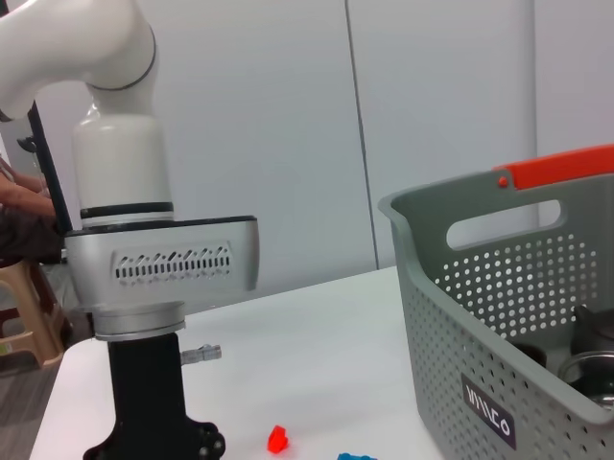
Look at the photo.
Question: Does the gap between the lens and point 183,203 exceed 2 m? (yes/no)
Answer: no

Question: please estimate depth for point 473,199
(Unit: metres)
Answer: 0.492 m

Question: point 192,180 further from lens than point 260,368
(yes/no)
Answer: yes

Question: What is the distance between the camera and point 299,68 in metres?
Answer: 0.726 m

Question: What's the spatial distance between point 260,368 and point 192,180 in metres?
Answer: 0.270 m

